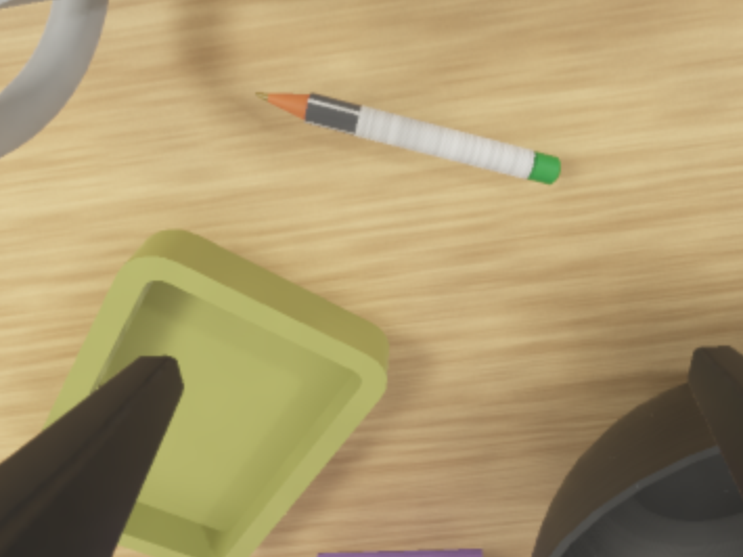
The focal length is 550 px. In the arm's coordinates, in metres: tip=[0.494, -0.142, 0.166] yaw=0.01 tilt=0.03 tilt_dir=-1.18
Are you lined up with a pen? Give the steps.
Pen: pixel (417, 135)
Spot straight below the gripper: (429, 180)
Offset right in the picture: about -0.004 m
Offset up in the picture: about 0.017 m
Picture right, in the arm's axes = (cos(yaw), sin(yaw)) = (cos(0.01), sin(0.01)) = (1.000, 0.010)
Picture up, in the arm's axes = (-sin(yaw), cos(yaw)) = (-0.010, 1.000)
Move = offset right * picture right + offset up * picture up = -0.004 * (1.000, 0.010) + 0.017 * (-0.010, 1.000) = (-0.004, 0.017) m
Goal = tip + move = (0.494, -0.142) + (-0.004, 0.017) = (0.490, -0.125) m
Length of the move = sqrt((-0.004)^2 + 0.017^2) = 0.017 m
Lined up (within 0.02 m)? 0.017 < 0.02, so yes
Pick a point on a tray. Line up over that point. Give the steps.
Tray: pixel (235, 392)
Spot straight below the gripper: (429, 180)
Offset right in the picture: about -0.072 m
Offset up in the picture: about -0.079 m
Picture right, in the arm's axes = (cos(yaw), sin(yaw)) = (cos(0.01), sin(0.01)) = (1.000, 0.010)
Picture up, in the arm's axes = (-sin(yaw), cos(yaw)) = (-0.010, 1.000)
Move = offset right * picture right + offset up * picture up = -0.072 * (1.000, 0.010) + (-0.079) * (-0.010, 1.000) = (-0.071, -0.080) m
Goal = tip + move = (0.494, -0.142) + (-0.071, -0.080) = (0.423, -0.222) m
Length of the move = sqrt((-0.071)^2 + (-0.080)^2) = 0.107 m
Lined up before moving (within 0.02 m)? 0.107 >= 0.02, so no
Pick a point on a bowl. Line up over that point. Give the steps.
Bowl: pixel (710, 518)
Spot straight below the gripper: (429, 180)
Offset right in the picture: about 0.114 m
Offset up in the picture: about -0.156 m
Picture right, in the arm's axes = (cos(yaw), sin(yaw)) = (cos(0.01), sin(0.01)) = (1.000, 0.010)
Picture up, in the arm's axes = (-sin(yaw), cos(yaw)) = (-0.010, 1.000)
Move = offset right * picture right + offset up * picture up = 0.114 * (1.000, 0.010) + (-0.156) * (-0.010, 1.000) = (0.116, -0.155) m
Goal = tip + move = (0.494, -0.142) + (0.116, -0.155) = (0.610, -0.297) m
Length of the move = sqrt(0.116^2 + (-0.155)^2) = 0.194 m
Lined up before moving (within 0.02 m)? 0.194 >= 0.02, so no
